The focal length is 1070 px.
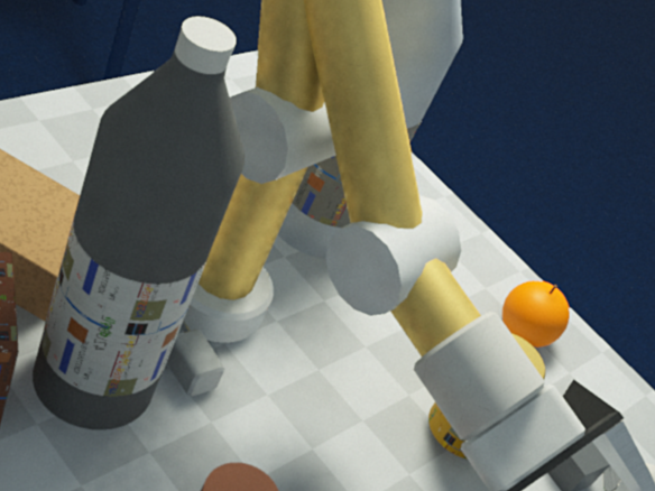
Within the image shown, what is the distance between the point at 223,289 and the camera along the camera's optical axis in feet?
2.730

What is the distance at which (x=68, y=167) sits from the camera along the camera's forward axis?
935 mm

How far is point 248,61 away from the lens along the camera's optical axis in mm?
1149

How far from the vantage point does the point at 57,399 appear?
2.436 ft

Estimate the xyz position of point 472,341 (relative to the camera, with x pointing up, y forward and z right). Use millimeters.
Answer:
(-62, 692, 94)

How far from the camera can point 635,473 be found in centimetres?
69.3

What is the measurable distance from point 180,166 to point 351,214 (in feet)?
0.514

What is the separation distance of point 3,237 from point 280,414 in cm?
24.4

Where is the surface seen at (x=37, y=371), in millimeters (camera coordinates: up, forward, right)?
(-88, 754, -203)

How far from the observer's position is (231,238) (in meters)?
0.799

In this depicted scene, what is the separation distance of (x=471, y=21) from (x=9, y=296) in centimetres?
234.5

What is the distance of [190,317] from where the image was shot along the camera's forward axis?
83.6 centimetres

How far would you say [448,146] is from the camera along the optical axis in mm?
2409

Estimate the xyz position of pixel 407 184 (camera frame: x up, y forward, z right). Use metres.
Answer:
(0.040, 0.708, 0.053)

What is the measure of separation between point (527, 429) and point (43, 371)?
0.332 metres

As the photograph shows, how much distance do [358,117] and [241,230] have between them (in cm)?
15.1

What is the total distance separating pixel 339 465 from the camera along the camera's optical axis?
2.652 feet

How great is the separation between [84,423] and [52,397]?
0.094 feet
